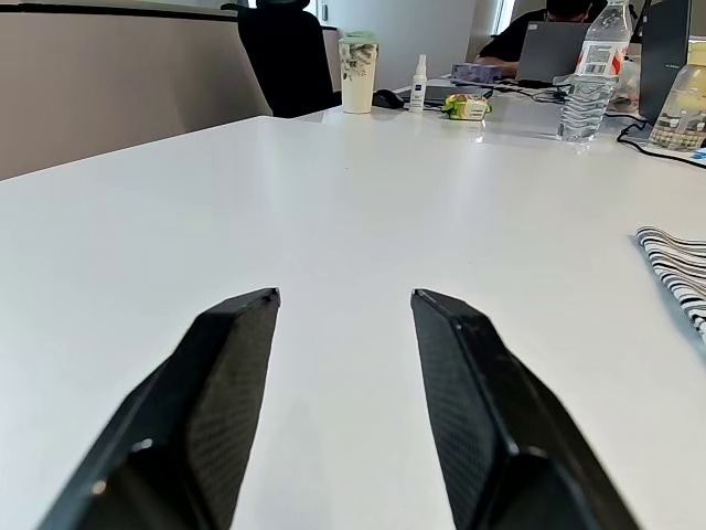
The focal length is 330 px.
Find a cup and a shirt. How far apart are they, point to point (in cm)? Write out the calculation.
Cup: at (359, 72), depth ~ 72.1 cm
Shirt: at (677, 260), depth ~ 25.3 cm
Offset in the image plane ~ 49.7 cm
Depth offset = 72.1 - 25.3 = 46.8 cm
Straight-line distance = sqrt(offset in the image plane**2 + depth offset**2) = sqrt(49.7**2 + 46.8**2) = 68.3 cm
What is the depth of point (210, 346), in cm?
6.4
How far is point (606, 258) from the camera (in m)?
0.259
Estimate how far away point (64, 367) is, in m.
0.179
